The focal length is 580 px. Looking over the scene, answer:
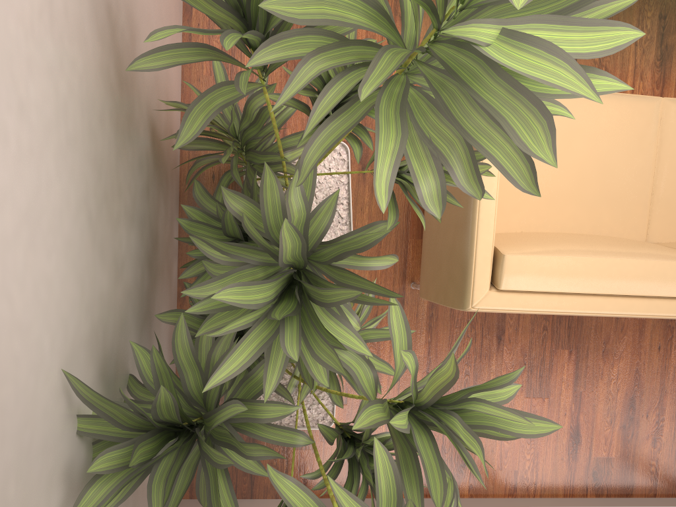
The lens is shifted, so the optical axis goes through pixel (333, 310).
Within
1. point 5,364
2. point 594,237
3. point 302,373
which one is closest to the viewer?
point 5,364

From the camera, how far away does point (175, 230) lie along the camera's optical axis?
8.25 ft

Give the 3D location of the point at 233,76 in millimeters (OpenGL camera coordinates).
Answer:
(-437, 1016, -2538)

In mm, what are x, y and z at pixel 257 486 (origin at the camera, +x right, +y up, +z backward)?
(-362, -830, -2746)

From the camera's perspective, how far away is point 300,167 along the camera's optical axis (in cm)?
117

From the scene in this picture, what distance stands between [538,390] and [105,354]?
2111 mm

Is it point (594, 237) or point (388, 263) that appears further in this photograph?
point (594, 237)

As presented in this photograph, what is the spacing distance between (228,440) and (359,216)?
57.8 inches

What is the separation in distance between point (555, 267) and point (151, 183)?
1376 millimetres

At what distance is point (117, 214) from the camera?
5.07 ft

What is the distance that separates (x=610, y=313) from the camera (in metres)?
2.00

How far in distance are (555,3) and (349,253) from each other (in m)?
0.71

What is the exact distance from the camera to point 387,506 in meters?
1.21

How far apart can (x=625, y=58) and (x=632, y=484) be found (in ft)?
6.82

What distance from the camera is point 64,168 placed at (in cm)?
113

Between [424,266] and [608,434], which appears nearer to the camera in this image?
[424,266]

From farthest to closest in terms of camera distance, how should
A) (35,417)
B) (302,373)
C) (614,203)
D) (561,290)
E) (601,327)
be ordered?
(601,327) > (614,203) > (561,290) > (302,373) > (35,417)

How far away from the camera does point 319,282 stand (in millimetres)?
1449

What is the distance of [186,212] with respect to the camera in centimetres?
187

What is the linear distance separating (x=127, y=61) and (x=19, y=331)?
96 centimetres

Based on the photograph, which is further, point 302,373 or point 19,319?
point 302,373

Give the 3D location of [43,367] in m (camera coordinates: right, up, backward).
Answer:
(-0.53, -0.10, -1.06)

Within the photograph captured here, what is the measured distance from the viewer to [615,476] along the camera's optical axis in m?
2.95
